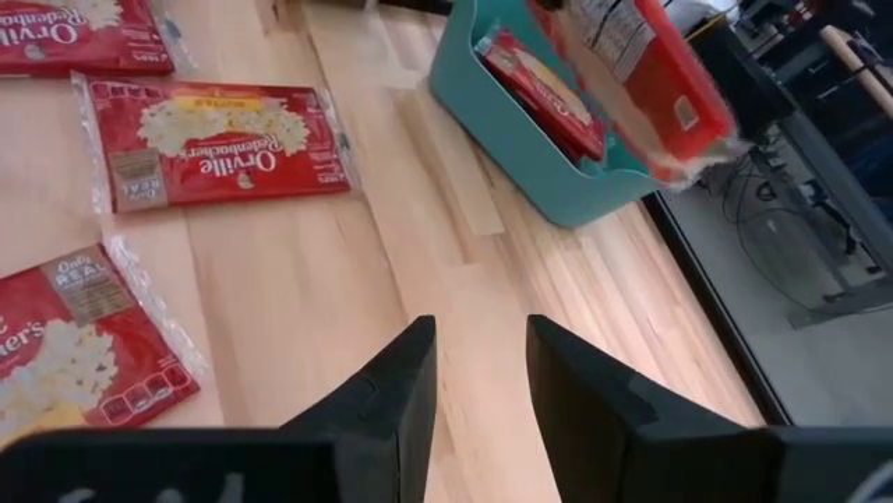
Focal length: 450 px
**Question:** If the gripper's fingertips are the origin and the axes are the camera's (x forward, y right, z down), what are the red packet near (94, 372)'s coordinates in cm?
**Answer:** [12.4, -19.2, 4.3]

